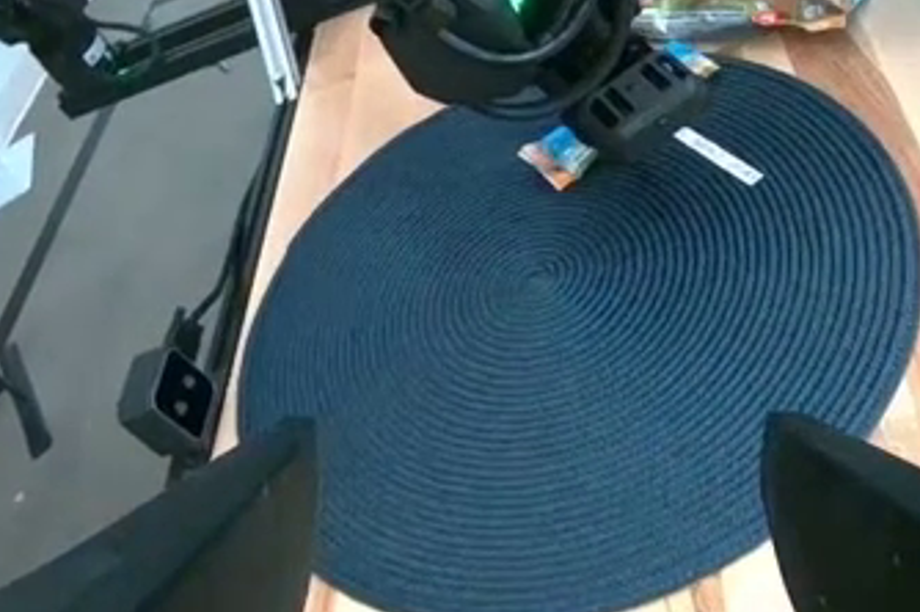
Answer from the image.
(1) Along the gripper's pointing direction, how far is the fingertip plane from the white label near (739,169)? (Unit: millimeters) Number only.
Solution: 375
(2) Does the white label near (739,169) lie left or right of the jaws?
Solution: right
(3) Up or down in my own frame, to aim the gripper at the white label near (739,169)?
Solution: down
